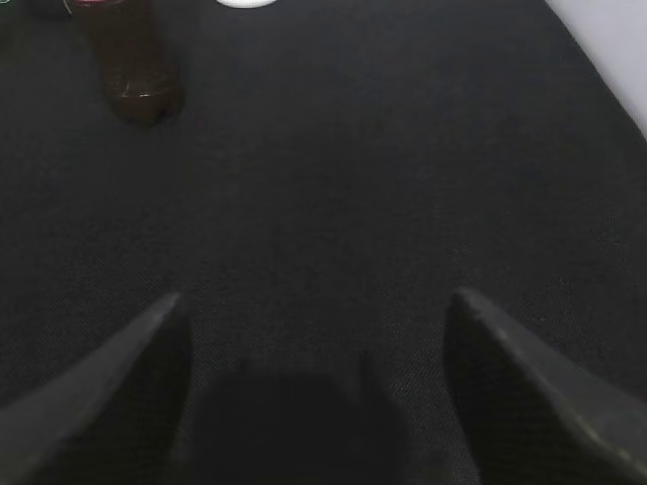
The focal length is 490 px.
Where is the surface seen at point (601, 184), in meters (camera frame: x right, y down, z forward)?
(0.183, -0.026, 0.333)

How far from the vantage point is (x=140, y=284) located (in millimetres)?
288

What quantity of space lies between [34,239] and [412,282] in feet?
0.761

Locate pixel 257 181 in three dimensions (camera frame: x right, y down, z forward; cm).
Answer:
(-4.6, -2.9, 33.6)

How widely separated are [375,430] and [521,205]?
0.172m

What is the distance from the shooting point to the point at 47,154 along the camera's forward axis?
354 mm

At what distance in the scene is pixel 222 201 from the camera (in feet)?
1.067

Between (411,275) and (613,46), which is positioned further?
(613,46)

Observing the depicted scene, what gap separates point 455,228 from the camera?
31.1cm

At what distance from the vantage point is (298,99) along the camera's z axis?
387 mm

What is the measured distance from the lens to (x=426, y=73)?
404mm

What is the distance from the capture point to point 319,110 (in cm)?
37.9

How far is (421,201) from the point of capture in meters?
0.324

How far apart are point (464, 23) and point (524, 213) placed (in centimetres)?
21.4

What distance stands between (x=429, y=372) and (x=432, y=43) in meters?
0.290

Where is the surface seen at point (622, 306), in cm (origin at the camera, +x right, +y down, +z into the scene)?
(16.5, 4.6, 27.9)

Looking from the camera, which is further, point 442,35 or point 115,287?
point 442,35

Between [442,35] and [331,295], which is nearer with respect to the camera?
[331,295]

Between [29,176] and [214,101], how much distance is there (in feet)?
0.456

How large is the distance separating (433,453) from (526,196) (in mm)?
175

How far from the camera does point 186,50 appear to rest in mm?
427
